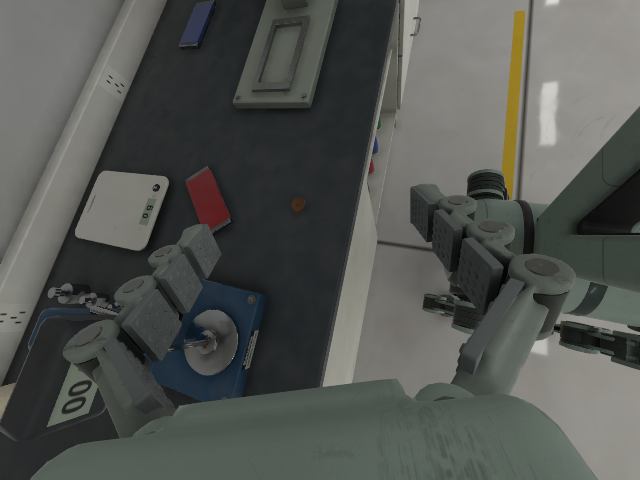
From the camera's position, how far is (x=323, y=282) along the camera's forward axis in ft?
1.41

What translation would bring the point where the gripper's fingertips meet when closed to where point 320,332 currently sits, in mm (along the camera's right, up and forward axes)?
(7, -157, 262)

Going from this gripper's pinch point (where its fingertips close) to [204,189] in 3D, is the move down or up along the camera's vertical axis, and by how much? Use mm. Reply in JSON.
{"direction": "up", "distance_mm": 94}

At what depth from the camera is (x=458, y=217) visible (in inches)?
4.13

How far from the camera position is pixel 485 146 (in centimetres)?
127.2

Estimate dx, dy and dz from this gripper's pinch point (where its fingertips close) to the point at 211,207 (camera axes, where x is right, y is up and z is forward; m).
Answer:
(-0.211, 0.055, 0.367)

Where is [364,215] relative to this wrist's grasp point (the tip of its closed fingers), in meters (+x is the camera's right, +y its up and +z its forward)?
(0.128, 0.058, 0.561)

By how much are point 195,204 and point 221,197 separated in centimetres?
6.0

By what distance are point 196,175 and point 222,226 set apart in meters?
0.14

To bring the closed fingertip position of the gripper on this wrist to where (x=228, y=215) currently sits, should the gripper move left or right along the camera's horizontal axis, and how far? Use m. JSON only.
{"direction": "left", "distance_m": 0.172}

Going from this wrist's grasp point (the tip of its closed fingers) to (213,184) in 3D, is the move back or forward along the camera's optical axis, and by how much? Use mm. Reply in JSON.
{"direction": "forward", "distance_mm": 381}

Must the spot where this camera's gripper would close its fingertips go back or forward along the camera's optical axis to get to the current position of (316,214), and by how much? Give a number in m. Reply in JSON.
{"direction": "forward", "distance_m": 0.317}

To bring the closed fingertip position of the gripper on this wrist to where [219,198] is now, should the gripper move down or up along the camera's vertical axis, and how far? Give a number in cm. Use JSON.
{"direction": "up", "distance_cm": 7.3}

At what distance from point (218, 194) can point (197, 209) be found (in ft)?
0.18

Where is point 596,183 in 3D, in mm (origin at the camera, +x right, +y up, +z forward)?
(431, 88, 403)

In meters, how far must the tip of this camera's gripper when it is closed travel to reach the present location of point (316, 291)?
0.30

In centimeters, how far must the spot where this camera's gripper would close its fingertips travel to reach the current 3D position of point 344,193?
32.5

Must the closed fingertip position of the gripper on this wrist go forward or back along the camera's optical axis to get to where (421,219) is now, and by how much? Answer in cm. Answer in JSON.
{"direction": "back", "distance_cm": 1.8}

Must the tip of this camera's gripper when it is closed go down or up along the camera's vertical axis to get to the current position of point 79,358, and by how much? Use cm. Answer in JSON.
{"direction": "down", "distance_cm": 4.6}

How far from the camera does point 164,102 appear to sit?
25.85 inches
